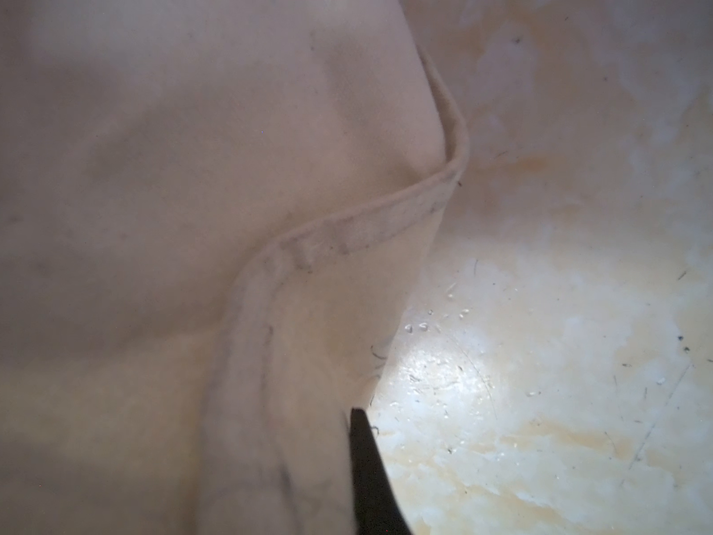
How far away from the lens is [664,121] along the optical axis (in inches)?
5.11

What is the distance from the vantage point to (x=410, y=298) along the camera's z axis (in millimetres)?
165

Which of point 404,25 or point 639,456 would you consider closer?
point 404,25

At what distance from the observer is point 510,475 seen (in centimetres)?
17.6

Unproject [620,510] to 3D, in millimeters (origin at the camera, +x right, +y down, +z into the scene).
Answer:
(138, 119, 167)

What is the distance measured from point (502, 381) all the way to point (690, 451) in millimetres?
86

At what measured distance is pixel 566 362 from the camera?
15.7 centimetres

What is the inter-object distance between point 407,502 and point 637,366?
0.483ft

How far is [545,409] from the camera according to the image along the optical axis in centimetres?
16.4

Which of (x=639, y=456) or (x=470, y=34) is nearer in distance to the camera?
(x=470, y=34)

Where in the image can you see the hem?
(350, 232)

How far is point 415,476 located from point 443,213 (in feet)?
0.499

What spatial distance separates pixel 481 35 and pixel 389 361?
15.6 centimetres

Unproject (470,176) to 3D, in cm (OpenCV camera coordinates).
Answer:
(5.4, -4.0, 14.5)

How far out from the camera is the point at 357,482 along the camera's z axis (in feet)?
0.231

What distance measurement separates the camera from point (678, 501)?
0.160 m

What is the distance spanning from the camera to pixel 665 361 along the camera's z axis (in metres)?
0.148
